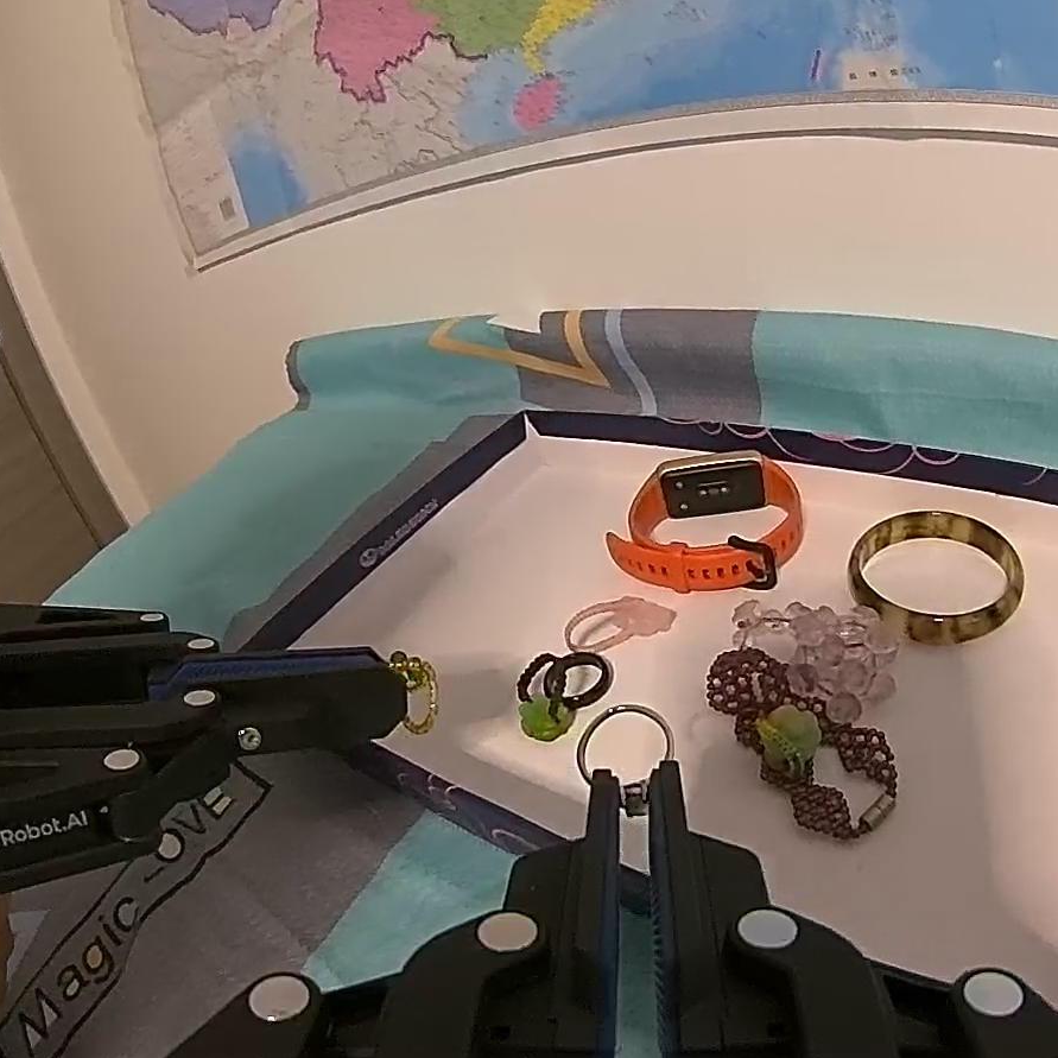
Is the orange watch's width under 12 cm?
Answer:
yes
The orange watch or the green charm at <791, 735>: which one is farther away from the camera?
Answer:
I'd go with the orange watch.
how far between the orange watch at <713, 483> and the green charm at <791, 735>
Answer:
About 13 cm apart.
